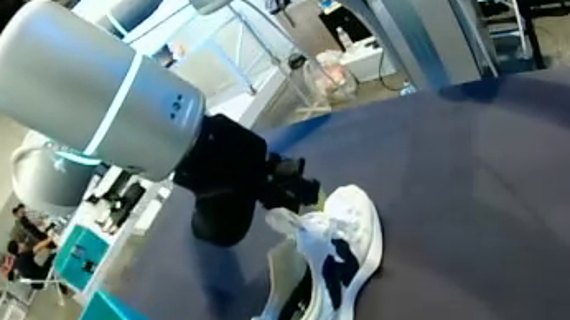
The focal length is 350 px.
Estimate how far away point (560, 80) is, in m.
0.477
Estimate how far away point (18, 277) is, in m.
3.715
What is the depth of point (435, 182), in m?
0.520
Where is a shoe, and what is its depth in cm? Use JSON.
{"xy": [330, 253], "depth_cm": 45.2}
